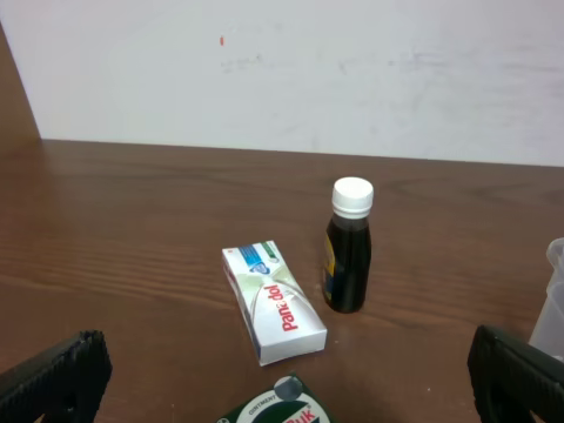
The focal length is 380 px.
Q: Which way, up or down in the image, would the white Panadol box at column 272, row 299 have to slide to end up at the white cap at column 353, row 196?
A: Up
Q: Looking at this photo, which direction (right or left) should the gripper shift to avoid the white cap at column 353, row 196?
A: Left
Q: Would a 300 millimetres forward shift leave the gripper's fingertips beyond the white Panadol box at column 272, row 299?
A: Yep
